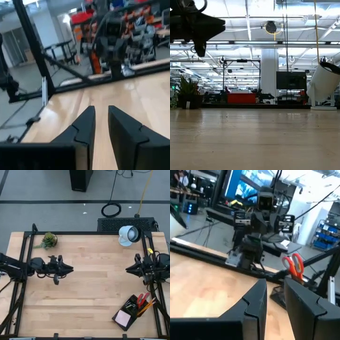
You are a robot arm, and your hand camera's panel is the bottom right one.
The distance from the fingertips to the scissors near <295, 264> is 44.4 centimetres.
